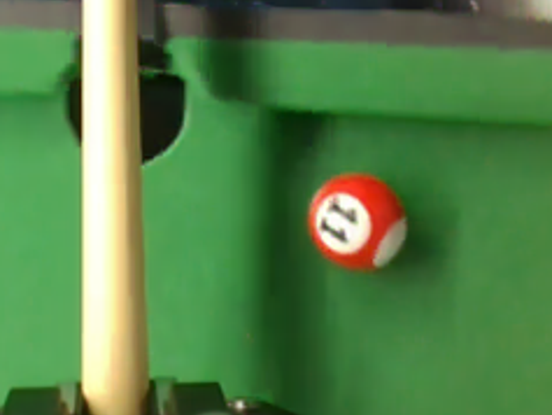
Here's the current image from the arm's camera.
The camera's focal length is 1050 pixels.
Starting from the middle of the photo, should the arm slide left or right to avoid the wooden cue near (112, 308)?
right
If the gripper traveled in a straight line from the camera to each object, which trip would be longer, the wooden cue or the ball?
the ball
If the wrist camera were aimed at the wooden cue, which way should it pan to aim at the ball, left or right?
right
Suppose a depth sensor's output is colored so far things are bright and near things are dark. Which of the wooden cue or the ball shows up darker?
the wooden cue
